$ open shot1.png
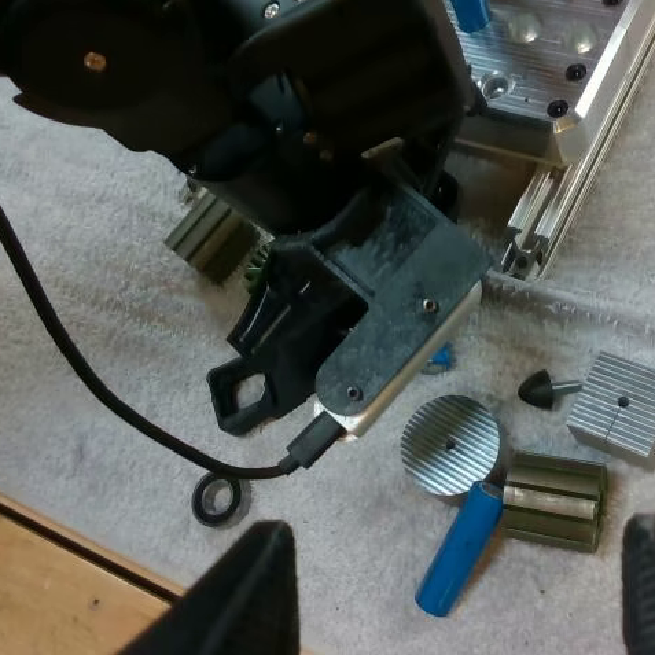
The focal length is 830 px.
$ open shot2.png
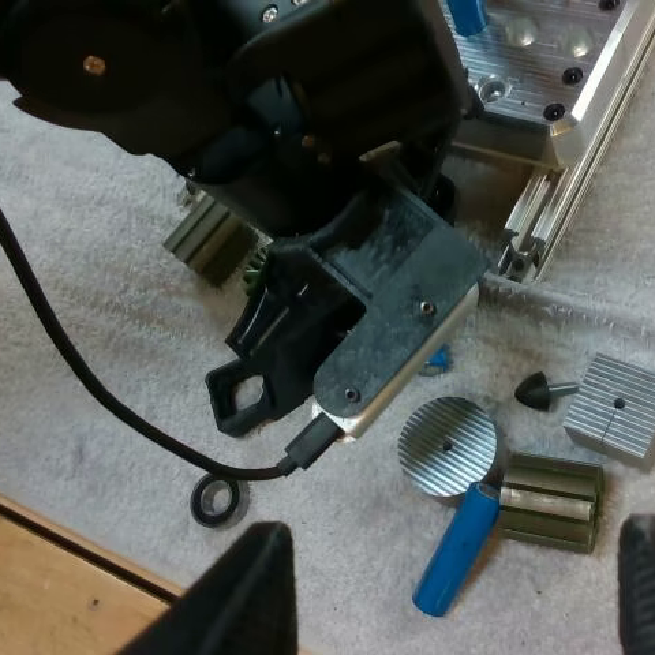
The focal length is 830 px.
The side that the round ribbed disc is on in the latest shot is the right.
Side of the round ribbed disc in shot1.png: right.
